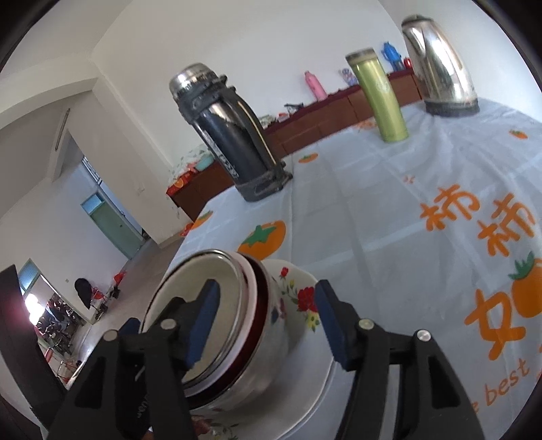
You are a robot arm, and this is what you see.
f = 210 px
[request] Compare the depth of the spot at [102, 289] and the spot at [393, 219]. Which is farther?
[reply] The spot at [102, 289]
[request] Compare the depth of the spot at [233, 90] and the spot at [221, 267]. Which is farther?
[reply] The spot at [233, 90]
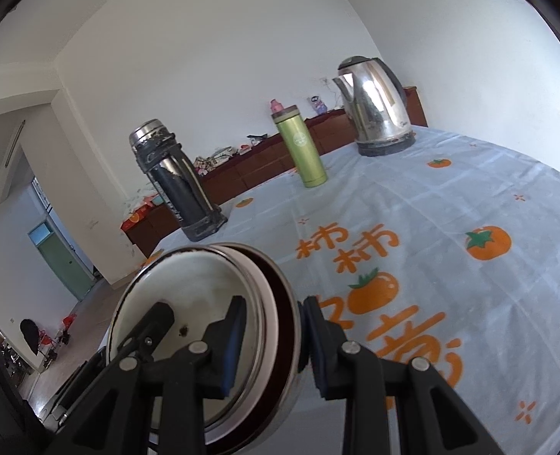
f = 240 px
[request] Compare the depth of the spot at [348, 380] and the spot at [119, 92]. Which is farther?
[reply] The spot at [119, 92]
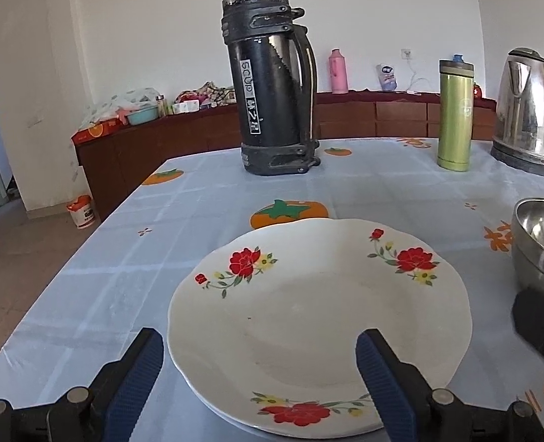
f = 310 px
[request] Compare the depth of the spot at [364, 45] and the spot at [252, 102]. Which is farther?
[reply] The spot at [364, 45]
